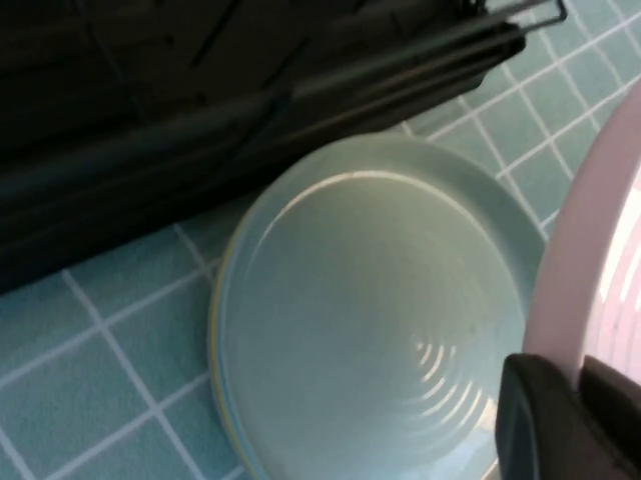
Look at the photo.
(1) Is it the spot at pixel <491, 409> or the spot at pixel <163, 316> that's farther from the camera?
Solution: The spot at pixel <491, 409>
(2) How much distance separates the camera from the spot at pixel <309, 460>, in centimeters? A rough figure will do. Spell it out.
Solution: Twenty-six centimetres
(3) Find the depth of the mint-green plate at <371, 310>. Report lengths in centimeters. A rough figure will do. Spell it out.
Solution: Twenty-nine centimetres
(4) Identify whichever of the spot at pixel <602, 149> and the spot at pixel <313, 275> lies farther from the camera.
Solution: The spot at pixel <313, 275>
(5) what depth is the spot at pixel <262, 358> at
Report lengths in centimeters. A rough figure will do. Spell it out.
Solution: Twenty-six centimetres
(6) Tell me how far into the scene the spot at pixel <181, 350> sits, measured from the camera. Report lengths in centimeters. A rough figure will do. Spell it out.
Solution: Twenty-six centimetres
